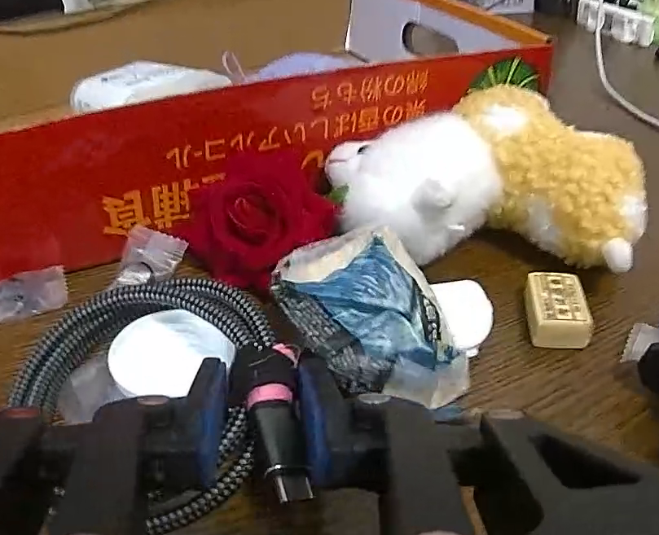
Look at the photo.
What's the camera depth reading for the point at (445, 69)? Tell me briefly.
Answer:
The depth of the point at (445, 69) is 26.9 cm.
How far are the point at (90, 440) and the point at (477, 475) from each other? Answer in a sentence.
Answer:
Measured point to point, the point at (90, 440) and the point at (477, 475) are 6.2 cm apart.
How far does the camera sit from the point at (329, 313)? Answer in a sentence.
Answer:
Looking through the camera, the point at (329, 313) is about 16.4 cm away.
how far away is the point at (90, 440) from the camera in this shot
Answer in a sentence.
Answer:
From the lens, the point at (90, 440) is about 8.3 cm away.
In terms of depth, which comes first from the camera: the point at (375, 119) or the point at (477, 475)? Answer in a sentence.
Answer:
Of the point at (477, 475) and the point at (375, 119), the one nearer the lens is the point at (477, 475).
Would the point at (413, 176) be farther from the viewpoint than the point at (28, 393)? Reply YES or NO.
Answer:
YES.
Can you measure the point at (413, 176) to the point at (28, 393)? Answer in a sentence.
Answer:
From the point at (413, 176) to the point at (28, 393) it is 15.4 cm.
